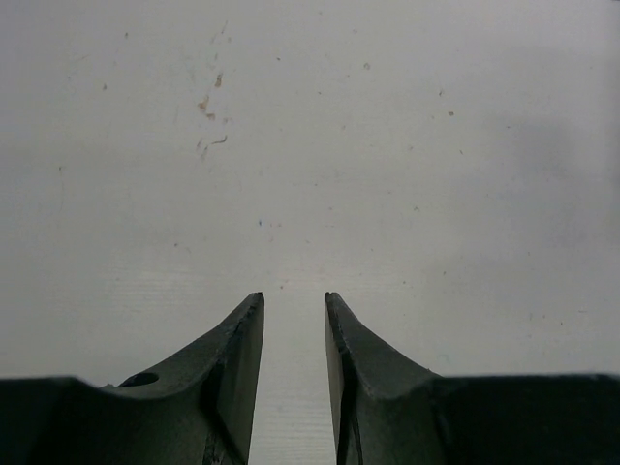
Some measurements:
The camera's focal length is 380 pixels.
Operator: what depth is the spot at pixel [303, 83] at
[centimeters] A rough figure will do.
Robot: Around 40 cm
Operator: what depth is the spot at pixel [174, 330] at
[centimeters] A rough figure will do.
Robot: Around 32 cm
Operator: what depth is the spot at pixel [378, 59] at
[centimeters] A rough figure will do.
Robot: Around 42 cm
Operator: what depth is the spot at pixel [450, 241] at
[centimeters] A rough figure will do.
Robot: Around 38 cm
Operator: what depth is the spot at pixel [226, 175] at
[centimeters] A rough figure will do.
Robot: Around 36 cm
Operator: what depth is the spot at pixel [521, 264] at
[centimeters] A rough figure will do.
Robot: Around 39 cm
